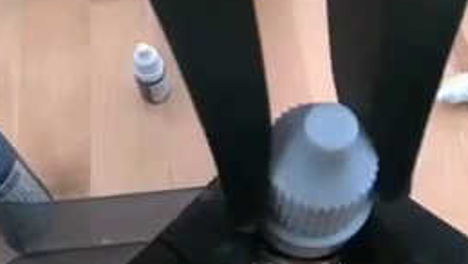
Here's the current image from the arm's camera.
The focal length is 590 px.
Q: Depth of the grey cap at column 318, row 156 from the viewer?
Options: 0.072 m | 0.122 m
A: 0.072 m
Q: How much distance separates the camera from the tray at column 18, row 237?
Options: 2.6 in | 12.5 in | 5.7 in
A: 12.5 in
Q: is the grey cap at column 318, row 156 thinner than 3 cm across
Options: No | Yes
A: Yes
